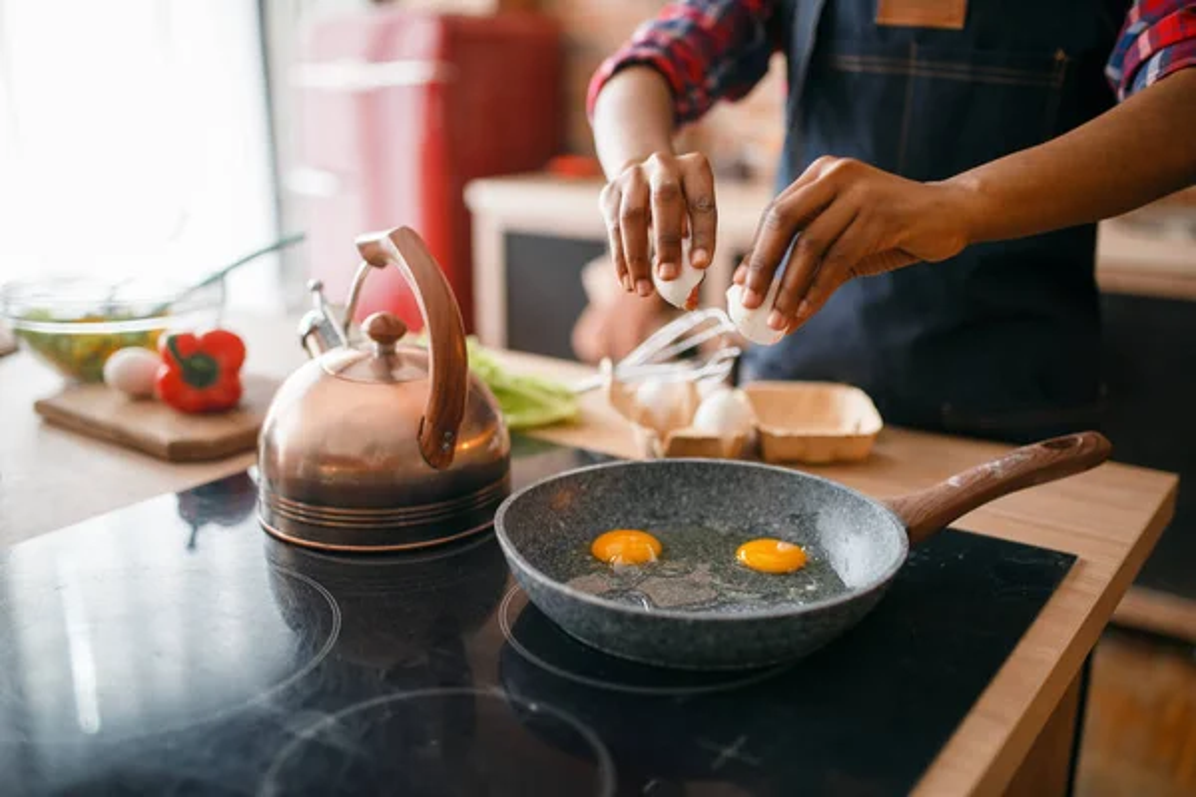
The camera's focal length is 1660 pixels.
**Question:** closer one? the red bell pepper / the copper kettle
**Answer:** copper kettle

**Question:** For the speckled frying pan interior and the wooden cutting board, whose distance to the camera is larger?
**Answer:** wooden cutting board

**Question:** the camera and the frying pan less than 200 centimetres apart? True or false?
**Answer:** True

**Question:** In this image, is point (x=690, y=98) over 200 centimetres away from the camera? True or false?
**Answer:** False

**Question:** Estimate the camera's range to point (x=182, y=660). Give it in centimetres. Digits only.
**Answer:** 101.8

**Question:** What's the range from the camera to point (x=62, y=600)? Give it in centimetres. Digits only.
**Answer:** 109.1

